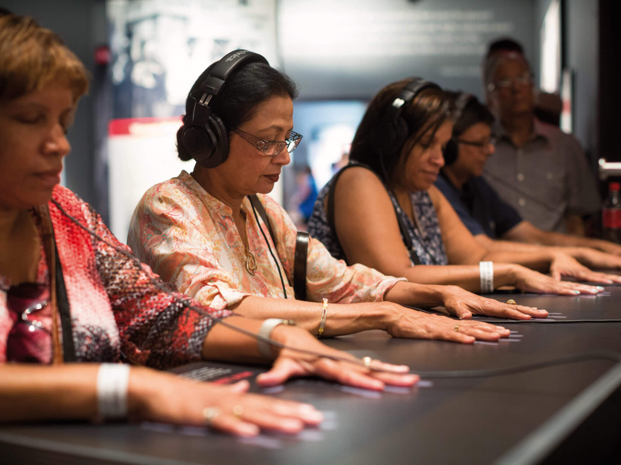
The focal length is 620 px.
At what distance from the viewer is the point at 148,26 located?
3777 millimetres

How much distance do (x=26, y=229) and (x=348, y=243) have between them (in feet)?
3.43

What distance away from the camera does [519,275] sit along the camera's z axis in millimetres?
1903

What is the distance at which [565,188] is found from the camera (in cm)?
343

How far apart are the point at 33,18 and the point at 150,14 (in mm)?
3038

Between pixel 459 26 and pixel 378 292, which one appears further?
pixel 459 26

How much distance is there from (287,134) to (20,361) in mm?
815

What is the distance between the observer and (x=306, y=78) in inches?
181

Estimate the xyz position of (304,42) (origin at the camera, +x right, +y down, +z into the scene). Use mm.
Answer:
(-43, -1410, 4563)

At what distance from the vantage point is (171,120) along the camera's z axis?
3804 millimetres

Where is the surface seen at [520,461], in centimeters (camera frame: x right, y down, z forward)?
(21, 23, 63)

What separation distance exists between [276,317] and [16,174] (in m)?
0.55

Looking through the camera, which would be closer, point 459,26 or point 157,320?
point 157,320

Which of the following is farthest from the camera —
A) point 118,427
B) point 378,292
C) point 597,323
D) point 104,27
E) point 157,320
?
point 104,27

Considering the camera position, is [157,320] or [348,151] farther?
[348,151]

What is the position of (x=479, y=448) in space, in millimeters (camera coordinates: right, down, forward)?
(179, 229, 653)

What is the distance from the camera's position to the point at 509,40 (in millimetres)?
3589

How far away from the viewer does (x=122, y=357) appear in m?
1.15

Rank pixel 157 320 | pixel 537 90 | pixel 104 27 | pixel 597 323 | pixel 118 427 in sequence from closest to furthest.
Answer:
pixel 118 427
pixel 157 320
pixel 597 323
pixel 537 90
pixel 104 27

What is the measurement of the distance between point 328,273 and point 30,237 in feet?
2.65

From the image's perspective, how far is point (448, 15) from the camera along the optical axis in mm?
4461

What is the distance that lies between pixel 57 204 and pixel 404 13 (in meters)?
3.88

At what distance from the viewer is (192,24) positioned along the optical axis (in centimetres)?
371
